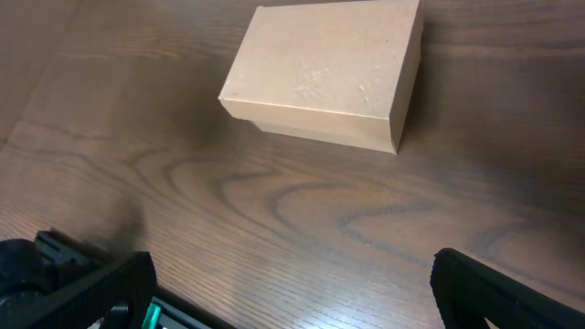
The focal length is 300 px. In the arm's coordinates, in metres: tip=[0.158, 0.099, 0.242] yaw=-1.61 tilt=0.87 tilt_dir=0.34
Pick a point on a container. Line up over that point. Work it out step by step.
Container: pixel (325, 68)
Going straight down, the gripper lands at: (386, 274)
Gap right in the picture ≈ -0.027 m
Gap up in the picture ≈ 0.195 m
Picture right, in the arm's axes = (cos(yaw), sin(yaw)) = (cos(-1.61), sin(-1.61)) = (-0.039, -0.999)
Picture up, in the arm's axes = (-sin(yaw), cos(yaw)) = (0.999, -0.039)
Move = gap right × picture right + gap up × picture up = -0.027 × (-0.039, -0.999) + 0.195 × (0.999, -0.039) = (0.196, 0.019) m
Target = tip + move = (0.158, 0.099) + (0.196, 0.019) = (0.354, 0.118) m
Length of the move = √(0.196² + 0.019²) = 0.197 m
Already lined up (within 0.02 m)? 0.197 ≥ 0.02, so no
